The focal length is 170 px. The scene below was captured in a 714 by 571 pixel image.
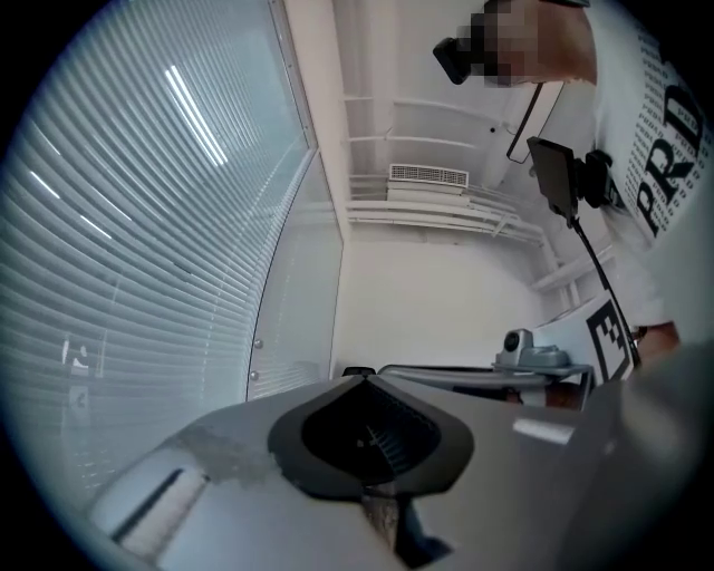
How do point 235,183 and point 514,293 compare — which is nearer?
point 235,183

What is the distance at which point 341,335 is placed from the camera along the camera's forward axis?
187.9cm

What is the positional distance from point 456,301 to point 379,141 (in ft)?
7.568

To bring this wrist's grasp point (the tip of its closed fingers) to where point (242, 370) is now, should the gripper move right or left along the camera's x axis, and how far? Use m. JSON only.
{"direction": "left", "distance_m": 0.379}

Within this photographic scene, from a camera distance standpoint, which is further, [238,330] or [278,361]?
[278,361]

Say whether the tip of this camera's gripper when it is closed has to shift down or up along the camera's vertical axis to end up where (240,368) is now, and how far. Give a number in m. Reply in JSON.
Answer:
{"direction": "down", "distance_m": 0.202}

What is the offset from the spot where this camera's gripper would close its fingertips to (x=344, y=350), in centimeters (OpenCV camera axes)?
(-18.2, 65.8, 170.7)

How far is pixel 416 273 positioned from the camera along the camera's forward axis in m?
2.175

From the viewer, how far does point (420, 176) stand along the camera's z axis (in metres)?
1.682

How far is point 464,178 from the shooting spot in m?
1.617

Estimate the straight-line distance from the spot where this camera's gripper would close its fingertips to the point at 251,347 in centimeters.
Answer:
55.3

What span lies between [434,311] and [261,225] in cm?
199.9

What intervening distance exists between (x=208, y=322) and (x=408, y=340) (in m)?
1.870

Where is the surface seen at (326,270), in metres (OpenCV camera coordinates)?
(-0.290, -0.149, 1.442)

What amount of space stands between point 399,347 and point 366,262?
116.1 centimetres

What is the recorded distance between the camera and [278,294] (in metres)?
0.681

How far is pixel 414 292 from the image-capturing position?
6.807ft

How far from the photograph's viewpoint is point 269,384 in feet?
1.841

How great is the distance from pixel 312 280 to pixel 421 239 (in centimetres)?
191.9

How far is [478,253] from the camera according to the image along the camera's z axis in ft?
7.538

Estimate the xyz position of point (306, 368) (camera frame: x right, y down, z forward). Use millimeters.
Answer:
(-334, 509, 968)

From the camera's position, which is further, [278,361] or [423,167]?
[423,167]

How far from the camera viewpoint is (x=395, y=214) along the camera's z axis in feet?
6.726

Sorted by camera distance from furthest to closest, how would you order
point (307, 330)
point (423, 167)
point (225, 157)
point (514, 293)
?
point (514, 293), point (423, 167), point (307, 330), point (225, 157)

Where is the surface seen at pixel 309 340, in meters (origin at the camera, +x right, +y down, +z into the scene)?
(-0.329, 0.351, 1.055)

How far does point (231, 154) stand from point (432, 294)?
87.21 inches

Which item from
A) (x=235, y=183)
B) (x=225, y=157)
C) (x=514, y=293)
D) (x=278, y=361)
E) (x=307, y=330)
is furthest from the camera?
(x=514, y=293)
